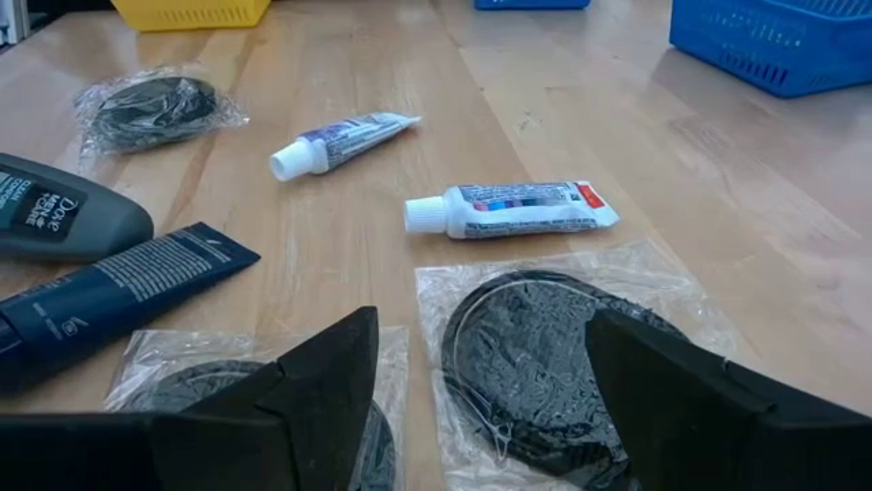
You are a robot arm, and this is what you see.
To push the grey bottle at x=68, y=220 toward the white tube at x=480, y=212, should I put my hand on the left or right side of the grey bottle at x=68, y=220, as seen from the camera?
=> left
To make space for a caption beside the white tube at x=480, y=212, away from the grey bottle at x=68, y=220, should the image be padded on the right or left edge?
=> right
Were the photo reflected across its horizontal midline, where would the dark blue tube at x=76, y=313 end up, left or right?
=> left
